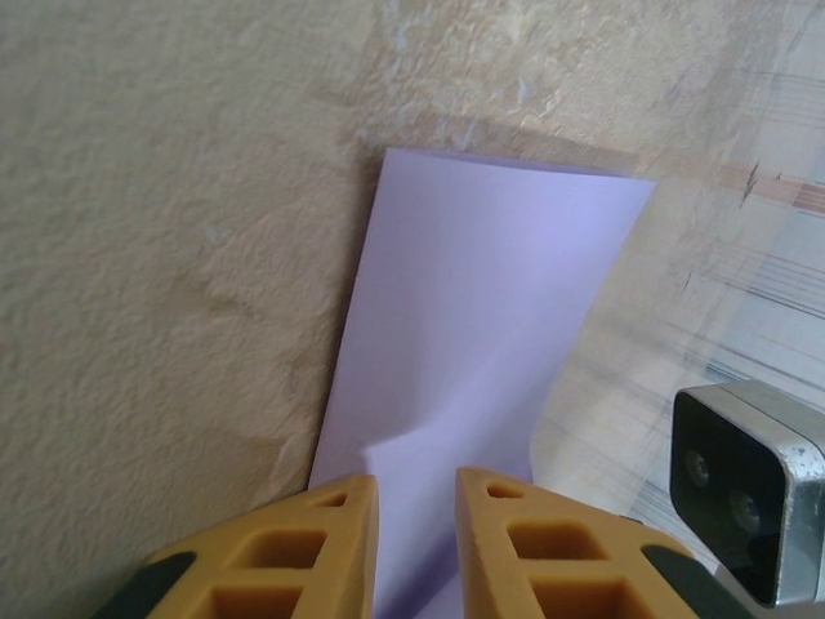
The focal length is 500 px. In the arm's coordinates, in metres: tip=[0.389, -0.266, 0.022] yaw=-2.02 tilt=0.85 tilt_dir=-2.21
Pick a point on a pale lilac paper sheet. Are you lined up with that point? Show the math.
Pale lilac paper sheet: at (487, 254)
Spot straight below the gripper: (392, 475)
Offset right in the picture: about 0.022 m
Offset up in the picture: about 0.039 m
Picture right, in the arm's axes = (cos(yaw), sin(yaw)) = (cos(-2.02), sin(-2.02)) = (-0.434, -0.901)
Picture up, in the arm's axes = (-sin(yaw), cos(yaw)) = (0.901, -0.434)
Move = offset right * picture right + offset up * picture up = 0.022 * (-0.434, -0.901) + 0.039 * (0.901, -0.434) = (0.026, -0.037) m
Goal = tip + move = (0.389, -0.266) + (0.026, -0.037) = (0.415, -0.303) m
Distance to move = sqrt(0.026^2 + (-0.037)^2) = 0.045 m
Lined up (within 0.02 m)? 0.045 >= 0.02, so no
